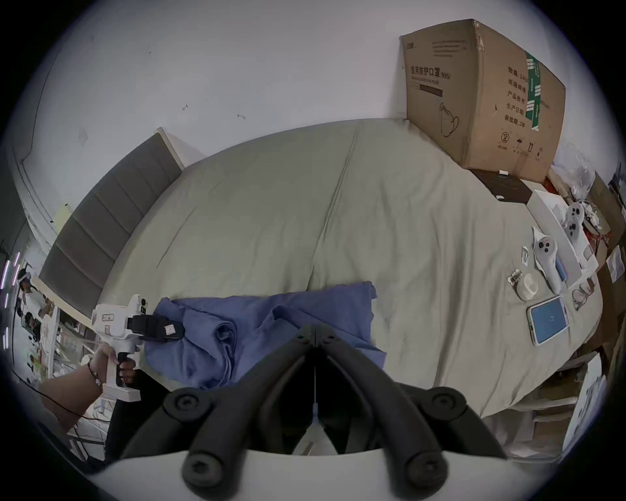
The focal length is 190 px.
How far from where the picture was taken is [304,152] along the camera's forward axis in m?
0.625

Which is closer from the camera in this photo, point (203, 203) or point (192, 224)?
point (192, 224)

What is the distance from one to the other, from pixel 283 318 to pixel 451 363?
247mm

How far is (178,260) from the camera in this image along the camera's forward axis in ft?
1.356

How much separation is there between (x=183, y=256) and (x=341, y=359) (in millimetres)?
499

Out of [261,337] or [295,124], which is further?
[295,124]

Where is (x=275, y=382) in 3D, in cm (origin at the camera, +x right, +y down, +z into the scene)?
(-1.4, 5.1, 5.9)

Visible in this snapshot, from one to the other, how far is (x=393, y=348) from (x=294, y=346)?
0.190 metres

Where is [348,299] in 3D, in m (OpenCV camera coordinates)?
(0.048, 0.065, 0.242)

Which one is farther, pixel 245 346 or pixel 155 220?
pixel 155 220

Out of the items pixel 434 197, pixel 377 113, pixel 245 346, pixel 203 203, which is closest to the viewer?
pixel 245 346

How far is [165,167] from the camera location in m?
0.886

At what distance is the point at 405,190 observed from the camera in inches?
15.28

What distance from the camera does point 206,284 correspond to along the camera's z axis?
34.1cm

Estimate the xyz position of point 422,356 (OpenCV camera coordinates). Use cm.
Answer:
(14.6, 14.1, 19.2)

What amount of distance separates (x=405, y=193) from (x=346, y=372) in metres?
0.417

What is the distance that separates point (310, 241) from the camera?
349 millimetres

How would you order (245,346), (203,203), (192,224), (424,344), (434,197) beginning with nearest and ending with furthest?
(424,344), (245,346), (434,197), (192,224), (203,203)

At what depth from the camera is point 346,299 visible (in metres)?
0.243

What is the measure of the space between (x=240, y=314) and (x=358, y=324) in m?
0.184

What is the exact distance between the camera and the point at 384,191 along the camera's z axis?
0.399 m

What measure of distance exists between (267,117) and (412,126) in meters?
0.771

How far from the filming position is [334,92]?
72.9cm
